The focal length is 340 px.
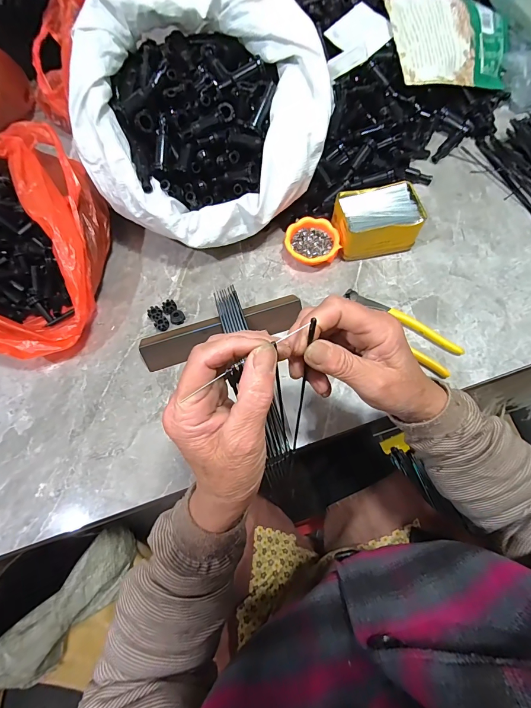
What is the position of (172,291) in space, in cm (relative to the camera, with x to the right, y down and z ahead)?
(-13.6, -9.1, 49.1)

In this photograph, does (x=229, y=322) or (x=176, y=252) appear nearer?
(x=229, y=322)

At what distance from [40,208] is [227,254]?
0.797 ft

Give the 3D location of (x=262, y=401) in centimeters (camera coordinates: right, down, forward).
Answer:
(-0.2, 2.9, 20.6)

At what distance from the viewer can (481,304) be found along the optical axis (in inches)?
18.43

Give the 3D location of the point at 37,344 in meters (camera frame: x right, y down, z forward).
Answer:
(-0.295, -0.013, 0.434)

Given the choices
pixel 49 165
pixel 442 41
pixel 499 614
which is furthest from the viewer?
pixel 442 41

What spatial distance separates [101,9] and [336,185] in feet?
1.22

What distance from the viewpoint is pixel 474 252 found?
50.4cm

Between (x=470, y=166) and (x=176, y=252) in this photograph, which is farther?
(x=470, y=166)

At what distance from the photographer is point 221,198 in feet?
1.51

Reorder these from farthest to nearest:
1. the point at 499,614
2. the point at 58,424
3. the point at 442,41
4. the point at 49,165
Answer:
the point at 442,41, the point at 49,165, the point at 58,424, the point at 499,614

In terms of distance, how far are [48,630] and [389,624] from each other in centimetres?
60.4

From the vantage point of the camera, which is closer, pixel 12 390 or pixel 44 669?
pixel 12 390

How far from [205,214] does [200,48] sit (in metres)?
0.26

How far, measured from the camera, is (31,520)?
38.4 centimetres

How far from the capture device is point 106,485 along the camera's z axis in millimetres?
392

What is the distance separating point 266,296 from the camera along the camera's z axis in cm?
48.1

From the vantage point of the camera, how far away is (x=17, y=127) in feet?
1.48

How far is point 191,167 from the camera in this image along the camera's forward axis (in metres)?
0.46

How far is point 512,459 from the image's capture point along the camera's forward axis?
30.8cm

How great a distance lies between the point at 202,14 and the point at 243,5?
0.06 m

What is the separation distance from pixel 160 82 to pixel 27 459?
0.52 metres
